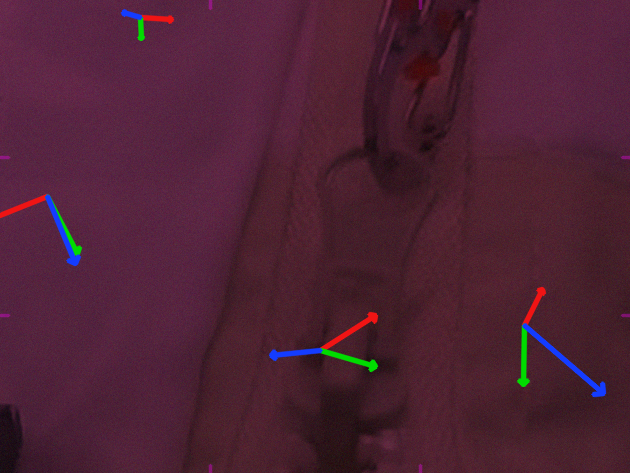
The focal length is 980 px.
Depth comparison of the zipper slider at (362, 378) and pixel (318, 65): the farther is pixel (318, 65).
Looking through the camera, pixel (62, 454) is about 4 in away.
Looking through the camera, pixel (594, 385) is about 4 in away.
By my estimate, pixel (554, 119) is 4 in from the camera.
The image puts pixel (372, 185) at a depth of 4 in.
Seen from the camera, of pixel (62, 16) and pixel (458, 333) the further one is pixel (62, 16).
